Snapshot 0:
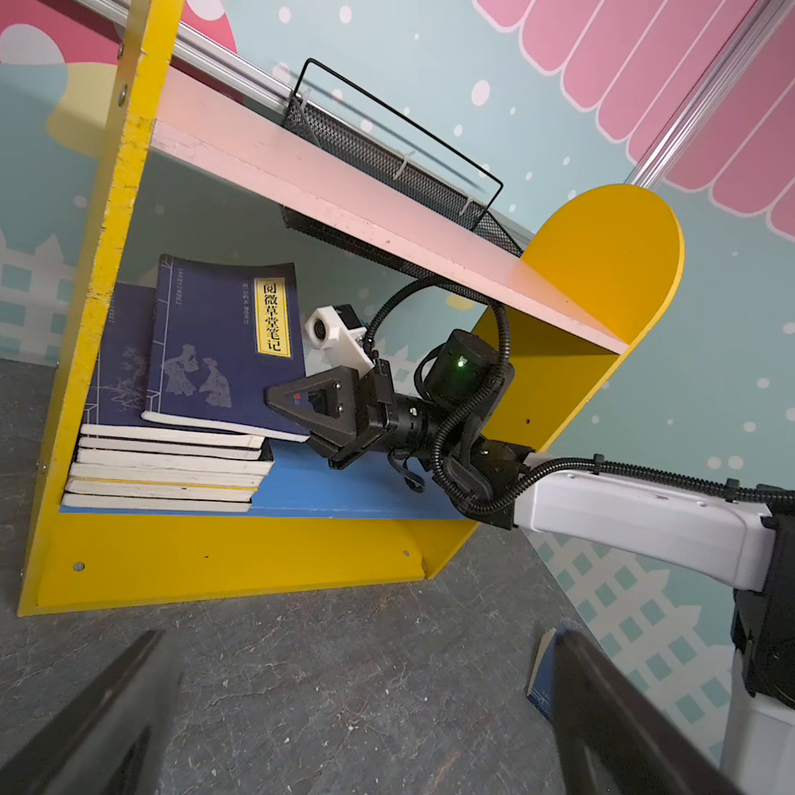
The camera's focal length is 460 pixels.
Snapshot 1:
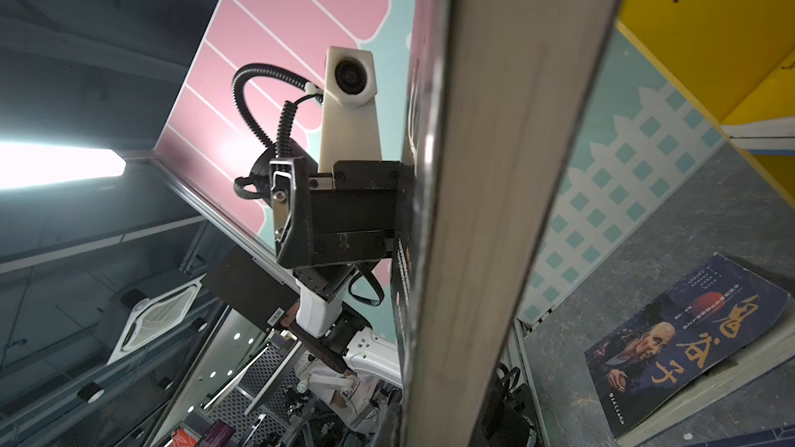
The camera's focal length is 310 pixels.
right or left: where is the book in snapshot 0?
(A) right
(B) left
B
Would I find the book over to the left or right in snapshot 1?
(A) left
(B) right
B
